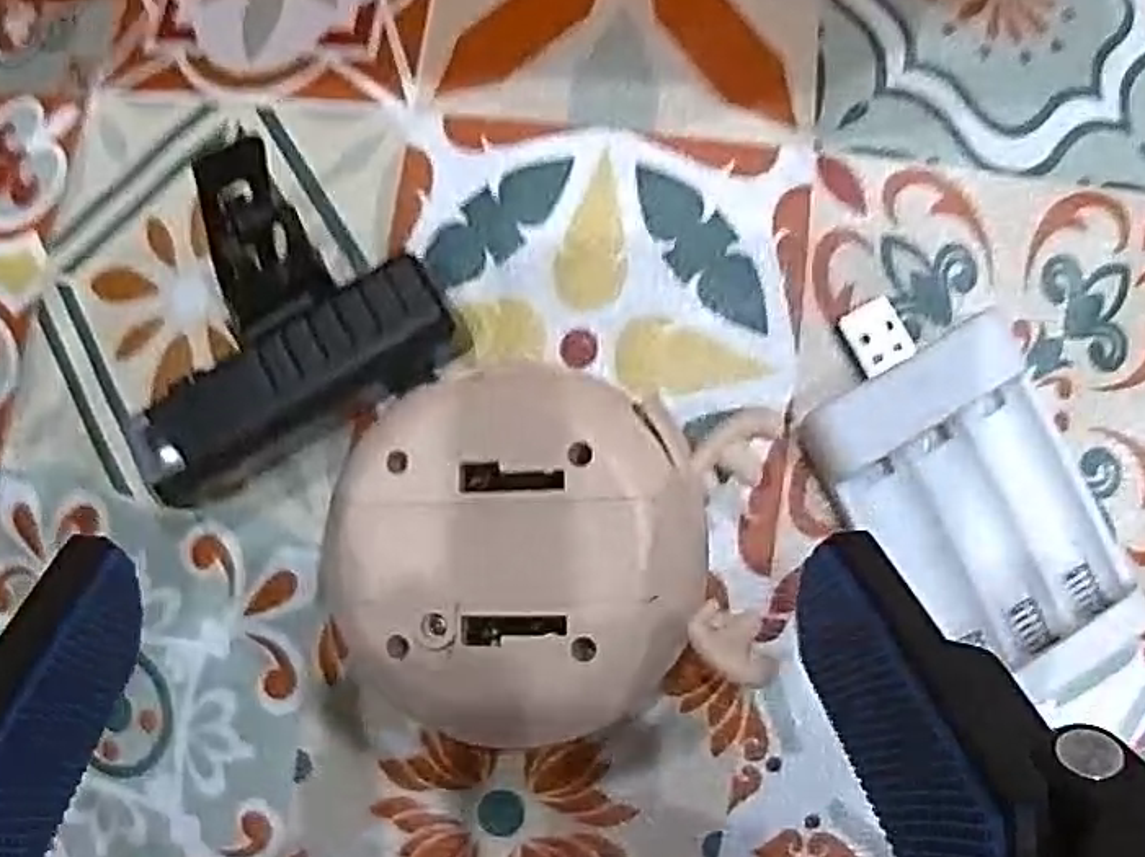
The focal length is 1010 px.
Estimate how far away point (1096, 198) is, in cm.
19.6
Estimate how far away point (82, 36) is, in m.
0.263
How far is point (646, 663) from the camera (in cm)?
16.2
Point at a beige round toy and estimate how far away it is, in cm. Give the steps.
Location: (520, 518)
Opposite edges: (324, 552), (706, 560)
Span in the image = √((706 - 324)² + (560 - 552)²) = 382 px
Real span ≈ 6.9 cm
Distance from the camera = focal length × real span / span in the image = 1010 × 6.9 / 382 = 18.2 cm
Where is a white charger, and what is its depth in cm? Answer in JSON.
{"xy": [946, 459], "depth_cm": 18.4}
